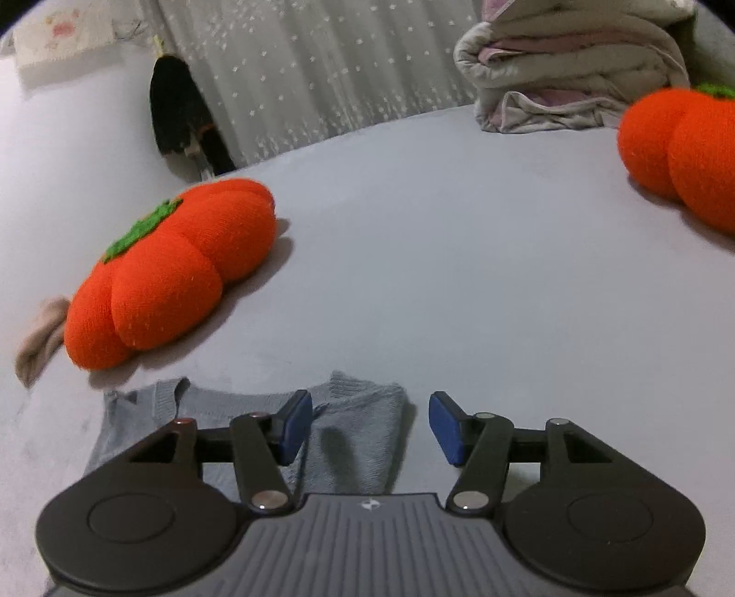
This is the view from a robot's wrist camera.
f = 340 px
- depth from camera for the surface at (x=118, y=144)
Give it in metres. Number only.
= 1.578
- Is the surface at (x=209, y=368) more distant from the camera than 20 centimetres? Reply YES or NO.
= YES.
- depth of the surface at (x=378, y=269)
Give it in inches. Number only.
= 12.3
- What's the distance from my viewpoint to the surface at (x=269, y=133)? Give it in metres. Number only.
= 2.037
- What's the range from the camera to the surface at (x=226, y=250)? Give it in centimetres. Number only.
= 34.1
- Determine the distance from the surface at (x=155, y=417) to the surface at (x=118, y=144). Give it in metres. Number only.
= 2.334
